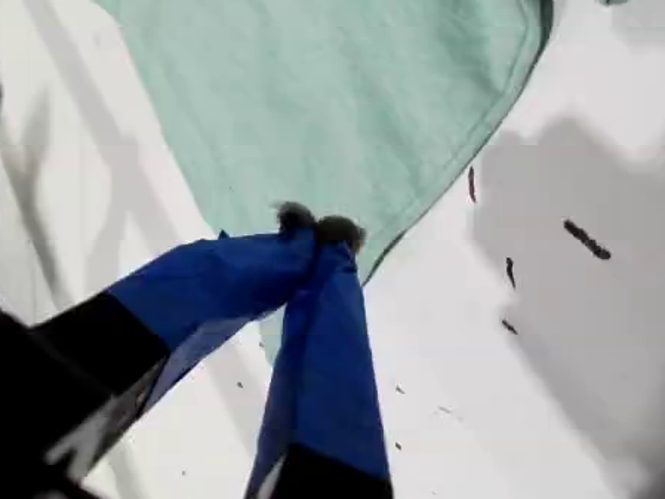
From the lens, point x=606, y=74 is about 19.6 cm away.
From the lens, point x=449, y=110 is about 23.8 cm away.
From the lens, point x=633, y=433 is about 20.2 cm away.
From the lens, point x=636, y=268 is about 19.7 cm away.
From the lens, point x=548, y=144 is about 21.3 cm away.
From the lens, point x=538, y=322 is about 22.0 cm away.
